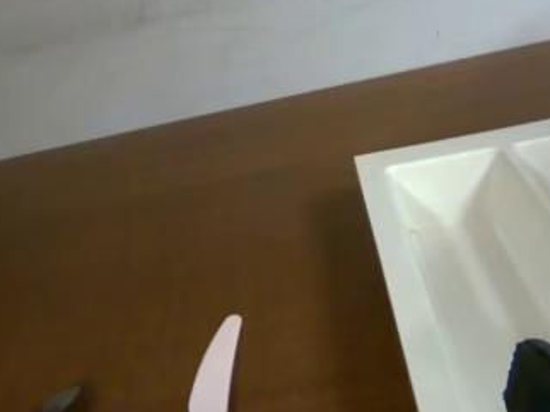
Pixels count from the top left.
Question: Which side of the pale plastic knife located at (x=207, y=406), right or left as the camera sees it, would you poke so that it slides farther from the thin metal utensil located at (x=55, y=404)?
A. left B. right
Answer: A

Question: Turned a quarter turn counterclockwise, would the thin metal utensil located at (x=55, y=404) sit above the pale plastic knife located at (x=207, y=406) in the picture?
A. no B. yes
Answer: A

